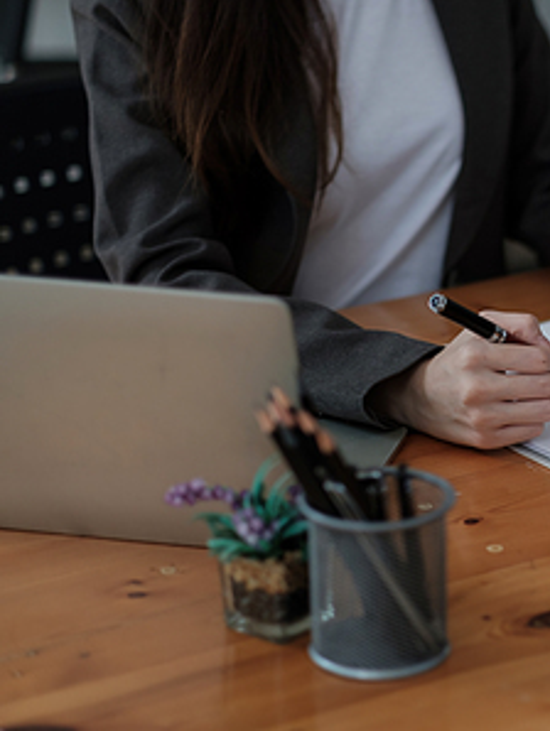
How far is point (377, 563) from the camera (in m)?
1.66
